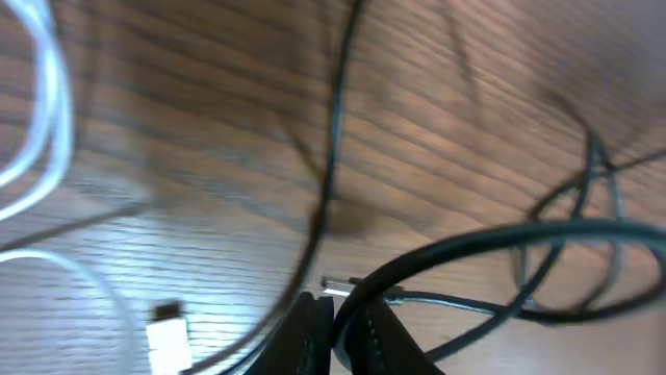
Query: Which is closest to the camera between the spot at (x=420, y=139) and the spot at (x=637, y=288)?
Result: spot at (x=420, y=139)
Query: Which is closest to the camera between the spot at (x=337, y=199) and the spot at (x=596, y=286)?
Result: spot at (x=337, y=199)
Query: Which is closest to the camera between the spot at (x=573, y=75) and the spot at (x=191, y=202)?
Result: spot at (x=191, y=202)
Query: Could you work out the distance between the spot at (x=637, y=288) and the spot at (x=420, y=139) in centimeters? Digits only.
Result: 27.2
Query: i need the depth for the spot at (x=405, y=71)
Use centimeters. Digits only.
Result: 15.8
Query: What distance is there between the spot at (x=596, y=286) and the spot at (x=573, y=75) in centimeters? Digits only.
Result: 17.0
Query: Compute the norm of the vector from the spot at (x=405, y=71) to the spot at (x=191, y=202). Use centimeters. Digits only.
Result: 11.1
